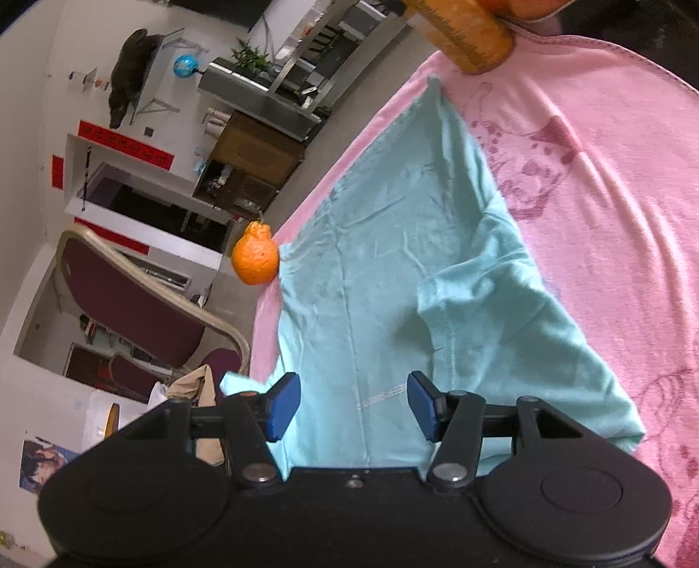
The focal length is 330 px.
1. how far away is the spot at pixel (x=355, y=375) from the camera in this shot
30.9 centimeters
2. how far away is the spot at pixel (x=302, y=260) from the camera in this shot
51.2 centimeters
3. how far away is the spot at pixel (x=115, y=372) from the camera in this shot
207.2 centimeters
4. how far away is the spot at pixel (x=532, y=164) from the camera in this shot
21.3 centimeters
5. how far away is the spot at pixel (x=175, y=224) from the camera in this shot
337.1 centimeters
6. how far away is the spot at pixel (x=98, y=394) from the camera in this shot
257.2 centimeters
